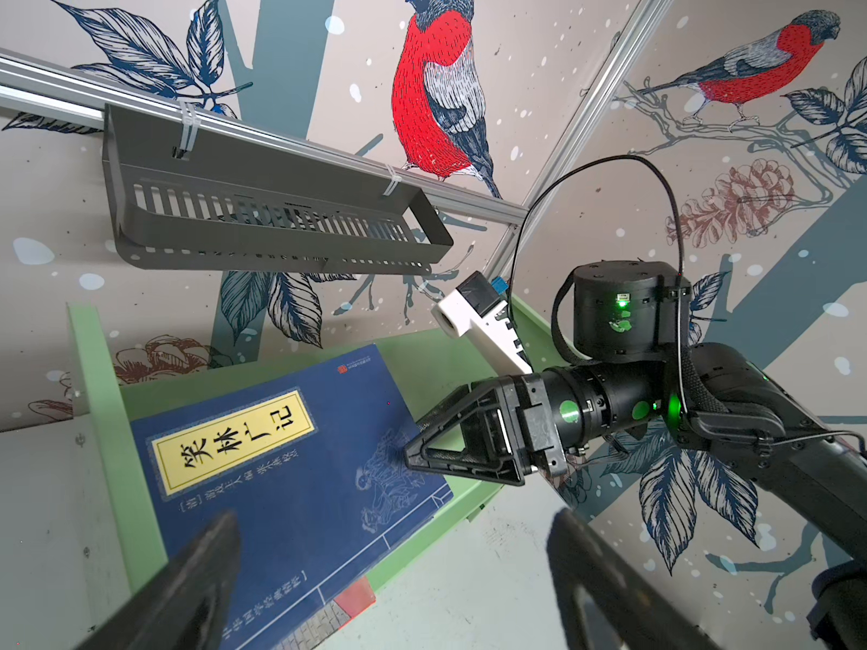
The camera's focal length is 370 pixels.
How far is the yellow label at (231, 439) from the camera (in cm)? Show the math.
Physical size ≈ 3.0 cm
Edge pixels: (222, 417), (241, 463)
Apparent size = sqrt((241 - 222)^2 + (463 - 417)^2) = 50 px
Depth = focal length * physical size / apparent size = 370 * 3.0 / 50 = 22.2 cm
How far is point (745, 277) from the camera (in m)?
0.600
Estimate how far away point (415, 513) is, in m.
0.275
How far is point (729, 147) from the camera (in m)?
0.607
